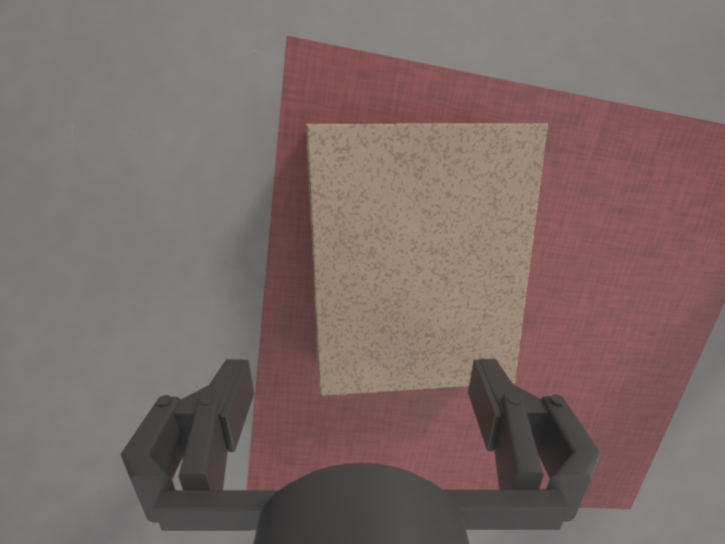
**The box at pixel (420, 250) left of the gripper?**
no

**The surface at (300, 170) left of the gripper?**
yes

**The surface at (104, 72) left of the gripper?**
yes

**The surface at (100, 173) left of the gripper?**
yes

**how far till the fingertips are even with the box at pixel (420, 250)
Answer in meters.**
Close to 0.030 meters.

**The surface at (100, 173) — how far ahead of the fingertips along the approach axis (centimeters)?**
I'd say 5.2 centimeters.

